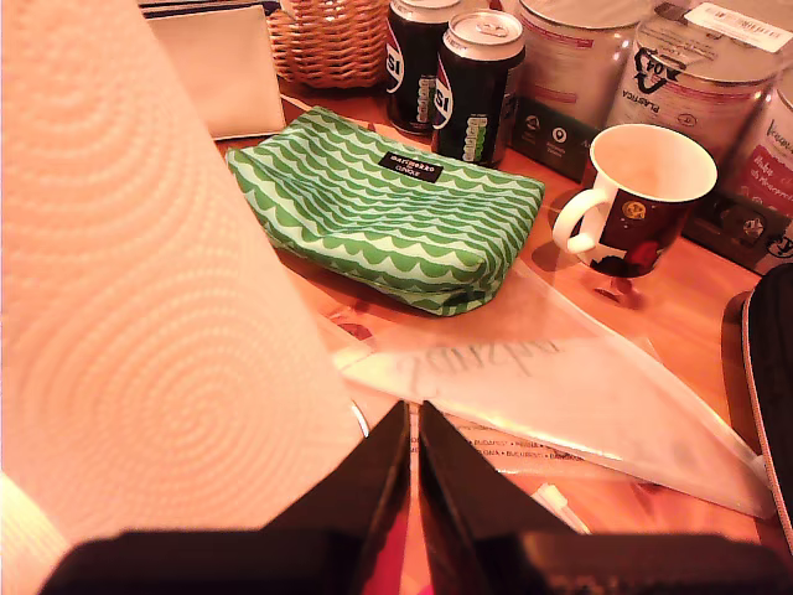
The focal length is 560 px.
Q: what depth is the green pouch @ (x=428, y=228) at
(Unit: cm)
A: Somewhere near 37.2 centimetres.
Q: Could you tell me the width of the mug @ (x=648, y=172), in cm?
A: Something like 7.3 centimetres.
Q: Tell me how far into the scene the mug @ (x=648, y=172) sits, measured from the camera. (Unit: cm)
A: I'd say 40.6 centimetres.
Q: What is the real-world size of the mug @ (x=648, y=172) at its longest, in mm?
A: Roughly 108 millimetres.
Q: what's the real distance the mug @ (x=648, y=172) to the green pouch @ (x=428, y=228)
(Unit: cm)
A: About 17.0 centimetres apart.
